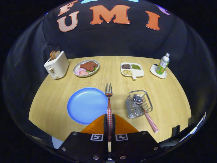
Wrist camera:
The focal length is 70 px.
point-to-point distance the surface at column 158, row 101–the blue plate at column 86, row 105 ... 0.355 m
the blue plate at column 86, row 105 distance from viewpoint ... 0.320 m
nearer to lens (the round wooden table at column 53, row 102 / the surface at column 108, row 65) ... the round wooden table at column 53, row 102
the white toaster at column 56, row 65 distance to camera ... 0.397 m
